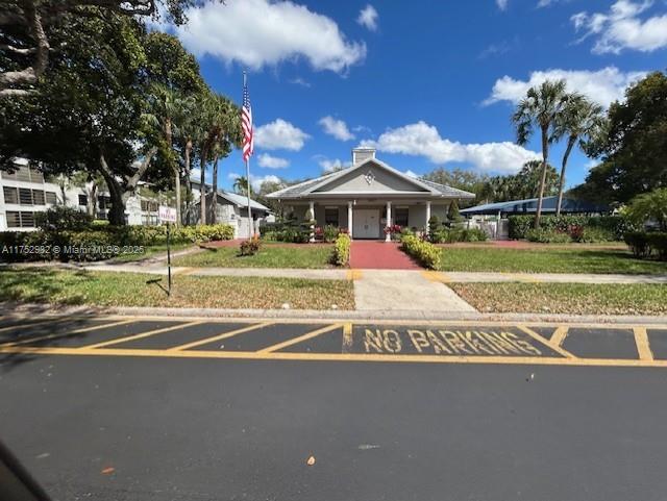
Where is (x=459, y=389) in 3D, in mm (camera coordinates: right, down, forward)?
(1350, 1490, 3523)

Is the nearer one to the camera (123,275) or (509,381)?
(509,381)

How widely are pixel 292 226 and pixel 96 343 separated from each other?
653 inches

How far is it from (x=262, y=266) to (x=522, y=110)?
2048 centimetres

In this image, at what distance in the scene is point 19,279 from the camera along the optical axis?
8219mm

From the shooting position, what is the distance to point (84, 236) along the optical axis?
1244 cm

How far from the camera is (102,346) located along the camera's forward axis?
461cm

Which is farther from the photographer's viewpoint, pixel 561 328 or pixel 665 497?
pixel 561 328

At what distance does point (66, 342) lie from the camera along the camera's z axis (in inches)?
187

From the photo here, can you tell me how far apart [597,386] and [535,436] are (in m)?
1.43

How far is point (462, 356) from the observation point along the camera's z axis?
432 cm

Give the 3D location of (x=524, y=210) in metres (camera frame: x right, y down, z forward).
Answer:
(17.36, -3.59, 29.75)

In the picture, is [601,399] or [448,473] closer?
[448,473]

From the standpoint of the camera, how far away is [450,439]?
274cm

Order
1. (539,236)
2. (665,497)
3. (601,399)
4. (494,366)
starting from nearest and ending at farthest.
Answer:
(665,497)
(601,399)
(494,366)
(539,236)

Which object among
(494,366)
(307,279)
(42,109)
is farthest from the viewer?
(42,109)

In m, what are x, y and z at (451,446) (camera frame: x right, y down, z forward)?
(0.96, 1.59, 2.65)

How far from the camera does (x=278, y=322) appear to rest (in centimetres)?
571

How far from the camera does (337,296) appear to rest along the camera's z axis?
7.27 meters

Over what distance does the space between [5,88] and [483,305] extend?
11.8 m

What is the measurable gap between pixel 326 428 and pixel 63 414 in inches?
95.9

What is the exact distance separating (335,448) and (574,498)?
165 centimetres

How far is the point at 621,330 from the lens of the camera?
211 inches
